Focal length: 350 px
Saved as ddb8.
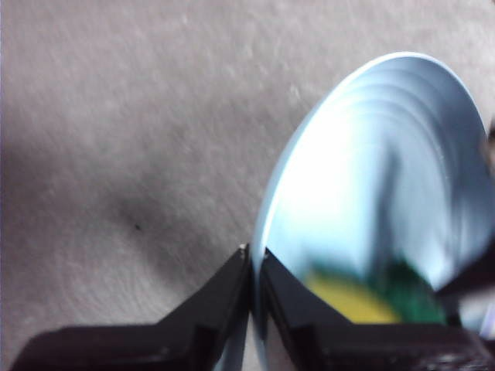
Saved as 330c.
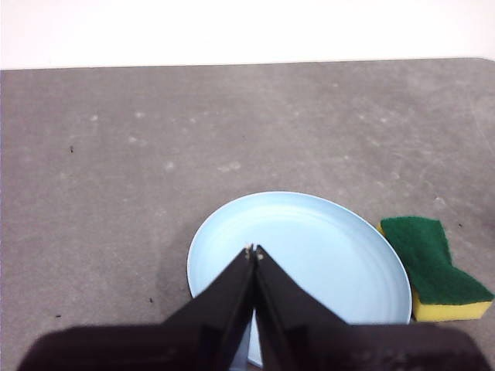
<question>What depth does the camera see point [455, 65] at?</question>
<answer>About 91.9 centimeters</answer>
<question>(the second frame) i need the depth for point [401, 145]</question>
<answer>About 56.8 centimeters</answer>
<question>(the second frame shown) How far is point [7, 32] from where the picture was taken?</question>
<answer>About 59.3 centimeters</answer>
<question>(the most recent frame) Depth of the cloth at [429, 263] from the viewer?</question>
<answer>About 33.4 centimeters</answer>
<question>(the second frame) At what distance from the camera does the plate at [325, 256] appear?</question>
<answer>About 36.1 centimeters</answer>
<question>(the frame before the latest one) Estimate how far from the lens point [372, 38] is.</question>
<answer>About 47.8 centimeters</answer>
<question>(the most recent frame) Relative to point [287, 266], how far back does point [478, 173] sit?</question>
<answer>About 17.9 centimeters</answer>
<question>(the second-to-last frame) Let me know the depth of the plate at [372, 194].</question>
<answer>About 17.6 centimeters</answer>
